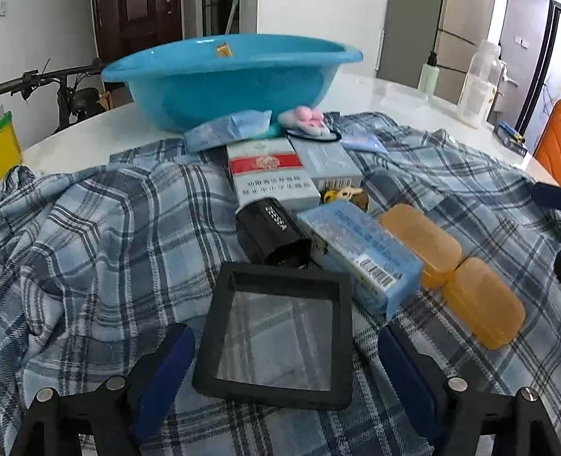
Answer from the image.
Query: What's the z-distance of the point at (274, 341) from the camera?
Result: 13.4cm
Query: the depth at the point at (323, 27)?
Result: 138.8cm
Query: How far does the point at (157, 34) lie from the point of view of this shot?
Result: 286.8cm
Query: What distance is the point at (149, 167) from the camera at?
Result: 20.8cm
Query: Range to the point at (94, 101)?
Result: 101.5cm
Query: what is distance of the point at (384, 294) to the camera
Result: 13.0cm
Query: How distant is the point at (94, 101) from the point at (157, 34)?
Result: 290.3cm
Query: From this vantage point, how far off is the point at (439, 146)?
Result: 31.7cm
